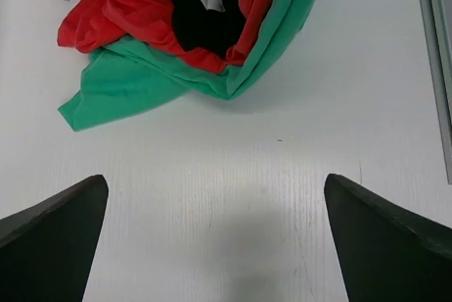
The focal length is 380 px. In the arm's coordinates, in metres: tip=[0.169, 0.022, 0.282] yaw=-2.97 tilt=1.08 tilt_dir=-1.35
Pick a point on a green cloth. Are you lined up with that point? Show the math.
Green cloth: pixel (148, 73)
Where the gripper would land if it went straight down: (238, 204)
Offset right in the picture ≈ -0.093 m
Offset up in the picture ≈ 0.138 m
Picture right, in the arm's axes = (cos(yaw), sin(yaw)) = (cos(-2.97), sin(-2.97)) = (-0.985, -0.171)
Picture up, in the arm's axes = (-sin(yaw), cos(yaw)) = (0.171, -0.985)
Move = offset right × picture right + offset up × picture up = -0.093 × (-0.985, -0.171) + 0.138 × (0.171, -0.985) = (0.115, -0.120) m
Goal = tip + move = (0.169, 0.022) + (0.115, -0.120) = (0.284, -0.098) m
Length of the move = √(0.115² + (-0.120)²) = 0.166 m
Lined up (within 0.02 m)? 0.166 ≥ 0.02, so no
